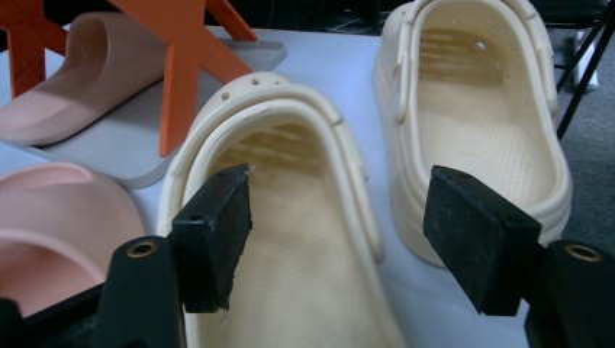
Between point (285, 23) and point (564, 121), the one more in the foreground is point (564, 121).
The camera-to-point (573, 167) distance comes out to 39 in.
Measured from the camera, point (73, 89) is 13 in away.
